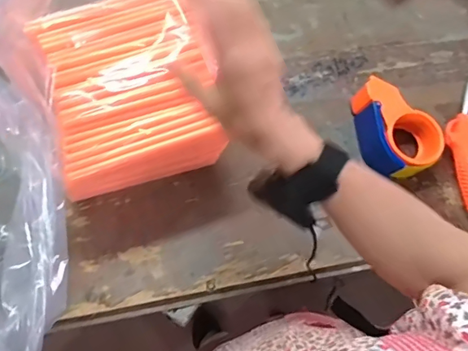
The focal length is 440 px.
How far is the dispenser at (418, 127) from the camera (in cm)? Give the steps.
Opposite edges: (351, 97), (433, 165)
Real span ≈ 15.5 cm
Apparent span = √((433 − 351)² + (165 − 97)²) = 107 px
Depth = focal length × real span / apparent span = 440 × 15.5 / 107 = 63.7 cm
